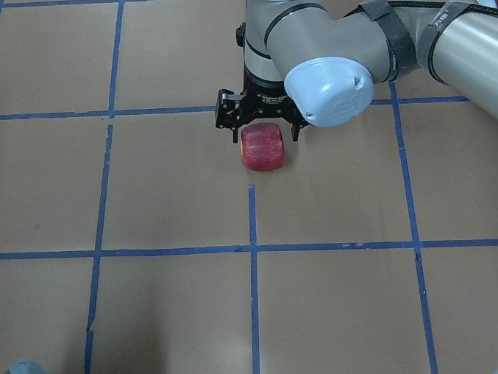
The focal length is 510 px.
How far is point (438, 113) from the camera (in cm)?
86.1
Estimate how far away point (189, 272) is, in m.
0.773
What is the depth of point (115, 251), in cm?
79.6
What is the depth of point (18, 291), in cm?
77.5
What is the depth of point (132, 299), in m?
0.767
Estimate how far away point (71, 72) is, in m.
0.937
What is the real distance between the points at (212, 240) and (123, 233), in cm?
14.0
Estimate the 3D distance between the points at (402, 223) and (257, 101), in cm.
31.4
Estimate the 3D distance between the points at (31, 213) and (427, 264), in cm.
62.1
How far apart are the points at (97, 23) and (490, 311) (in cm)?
81.4
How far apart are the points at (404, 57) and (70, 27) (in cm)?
68.6
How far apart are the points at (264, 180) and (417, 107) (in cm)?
28.8
